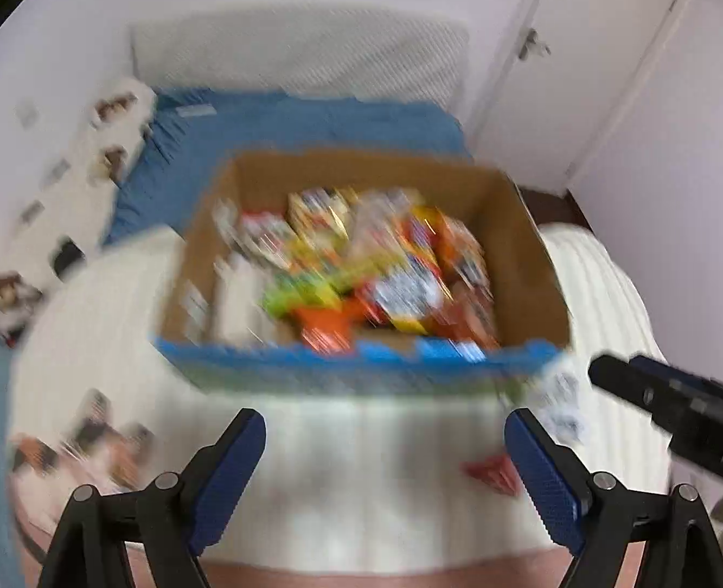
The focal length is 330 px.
**Depth estimate for the point at (x=437, y=130), please. Use m. No need to be exact.**
1.2 m

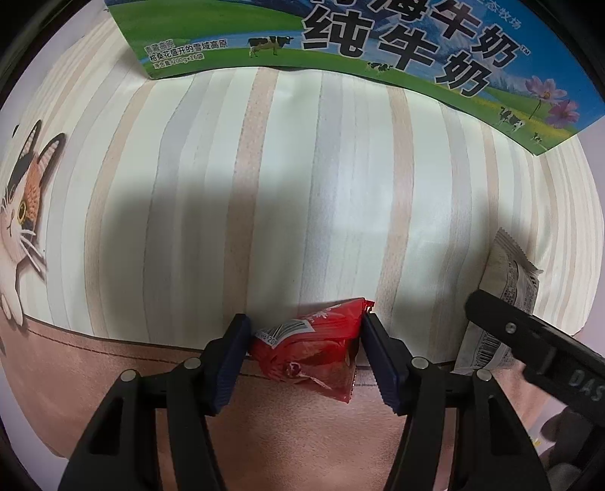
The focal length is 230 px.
**Depth estimate for the point at (x=185, y=84), please. Use m. No need to be exact.**
0.1 m

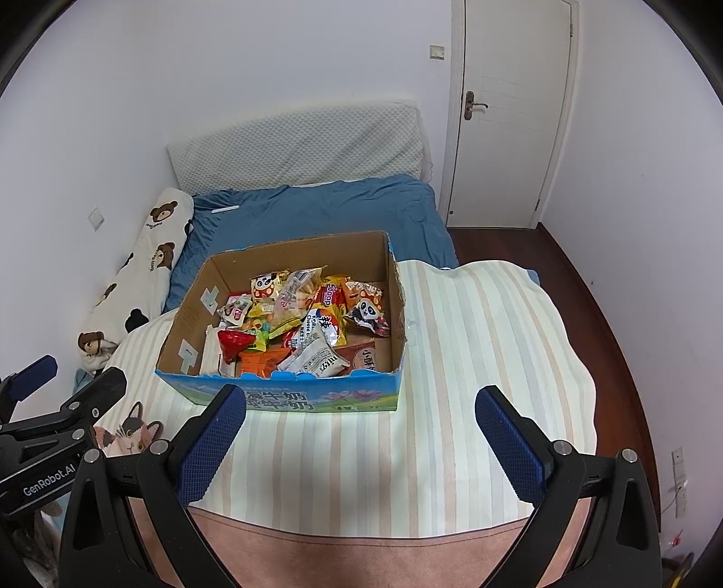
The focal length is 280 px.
**Depth estimate for the point at (x=519, y=163), please. Use m. No need to be exact.**
1.5 m

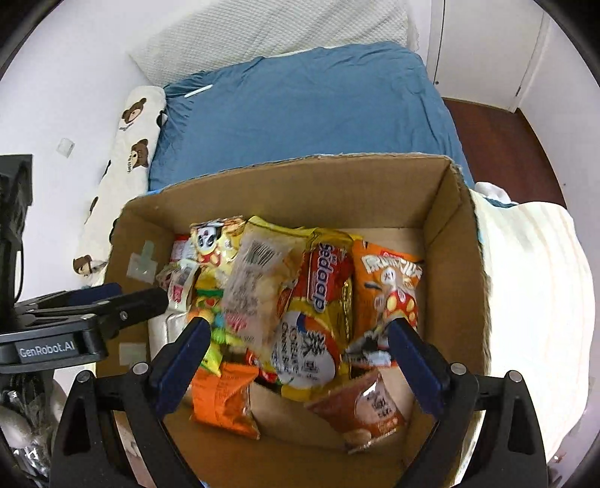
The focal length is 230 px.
**Depth estimate for the point at (x=410, y=113), please. Use m. No need to be exact.**
0.6 m

